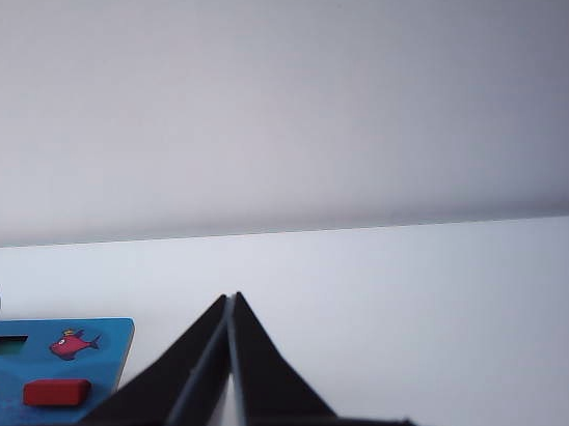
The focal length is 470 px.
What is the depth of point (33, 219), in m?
0.63
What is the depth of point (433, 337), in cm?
38.4
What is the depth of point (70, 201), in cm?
61.3
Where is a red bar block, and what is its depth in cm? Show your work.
Location: (57, 392)
Opposite edges: (23, 392), (88, 392)
Size in pixels = 88 - 23 = 65 px
True size ≈ 3.5 cm
Distance from the camera = focal length · true size / size in pixels = 470 · 3.5 / 65 = 25.3 cm
